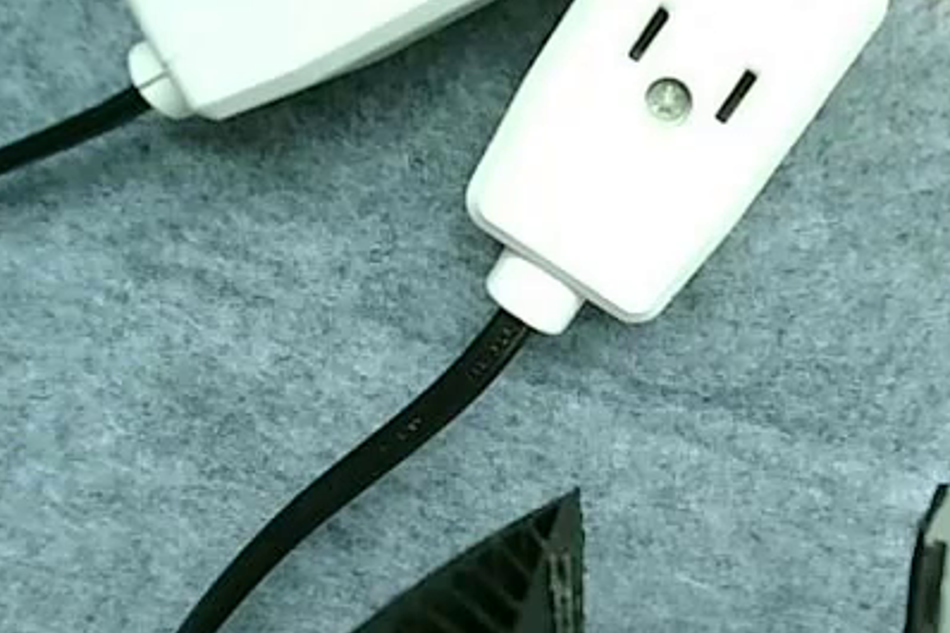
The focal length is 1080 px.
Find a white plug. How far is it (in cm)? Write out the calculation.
Position in the image: (724, 15)
Edge pixels: (551, 35), (763, 187)
Span in pixels = sqrt((763 - 551)^2 + (187 - 35)^2) = 261 px
True span: about 3.1 cm
Distance = focal length * true span / span in pixels = 1080 * 3.1 / 261 = 12.8 cm
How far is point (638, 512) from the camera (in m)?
0.169
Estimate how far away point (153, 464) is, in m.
0.169
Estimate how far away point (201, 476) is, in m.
0.170
